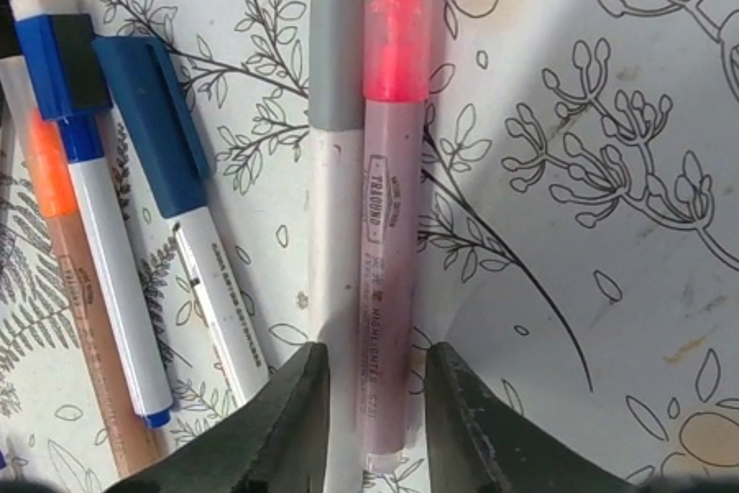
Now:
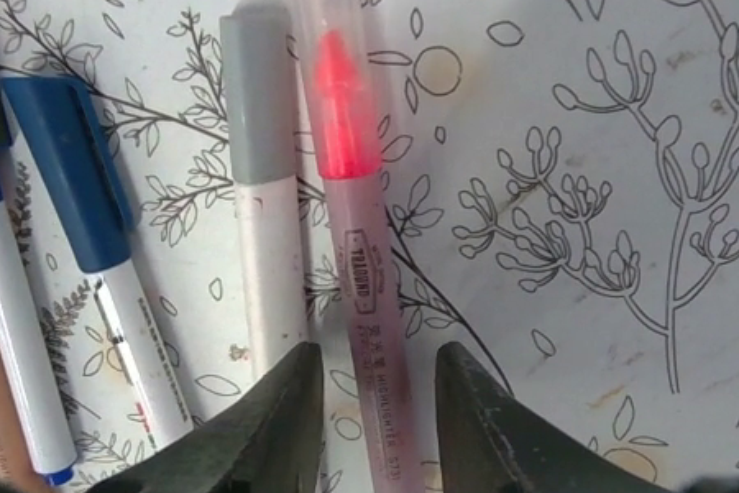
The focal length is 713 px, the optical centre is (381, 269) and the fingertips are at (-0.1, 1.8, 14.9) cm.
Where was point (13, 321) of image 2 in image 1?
[115, 270]
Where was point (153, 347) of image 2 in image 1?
[225, 291]
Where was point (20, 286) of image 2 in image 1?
[120, 238]
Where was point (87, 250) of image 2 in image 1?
[165, 196]
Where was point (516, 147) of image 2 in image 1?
[562, 64]
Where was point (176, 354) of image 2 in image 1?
[252, 302]
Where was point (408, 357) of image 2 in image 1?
[465, 305]
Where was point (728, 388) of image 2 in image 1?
out of view
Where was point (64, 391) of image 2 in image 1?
[162, 340]
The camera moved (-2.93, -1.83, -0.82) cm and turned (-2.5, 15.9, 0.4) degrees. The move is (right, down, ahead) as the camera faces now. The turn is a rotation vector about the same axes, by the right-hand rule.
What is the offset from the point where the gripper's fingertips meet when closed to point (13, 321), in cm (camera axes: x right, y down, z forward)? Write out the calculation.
Match in image 1: (115, 270)
Lens distortion: small
Corrected for the turn = (115, 270) rotated by (2.5, -15.9, -0.4) degrees = (-144, 239)
Disparity in x = -144 − 13 = -157 px
Pixels from centre = -144 − 381 = -525 px
Depth = (focal length × move right − pixels from centre × move ahead) / disparity = (713 × (-2.93) − (-525) × (-0.82)) / (-157) = (-2089.09 − 430.5) / (-157) = -2519.59 / (-157) = 16.0 cm
Right of the camera = (x − centre x) × depth / focal length = (13 − 381) × 16.0 / 713 = -8.3 cm
Down from the camera = (y − centre y) × depth / focal length = (321 − 269) × 16.0 / 713 = 1.2 cm
From the fingertips = (right, down, depth) − fingertips = (-8.3, 1.2, 16.0) − (-0.1, 1.8, 14.9) = (-8.2, -0.6, 1.1) cm
Between the fingers? no
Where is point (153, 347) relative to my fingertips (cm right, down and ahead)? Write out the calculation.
Match in image 1: (225, 291)
Lens distortion: small
Corrected for the turn = (225, 291) rotated by (2.5, -15.9, -0.4) degrees = (-2, 262)
Disparity in x = -2 − 153 = -155 px
Pixels from centre = -2 − 381 = -383 px
Depth = (focal length × move right − pixels from centre × move ahead) / disparity = (713 × (-2.93) − (-383) × (-0.82)) / (-155) = (-2089.09 − 314.06) / (-155) = -2403.15 / (-155) = 15.5 cm
Right of the camera = (x − centre x) × depth / focal length = (153 − 381) × 15.5 / 713 = -5.0 cm
Down from the camera = (y − centre y) × depth / focal length = (347 − 269) × 15.5 / 713 = 1.7 cm
From the fingertips = (right, down, depth) − fingertips = (-5.0, 1.7, 15.5) − (-0.1, 1.8, 14.9) = (-4.9, -0.1, 0.6) cm
Between the fingers? maybe
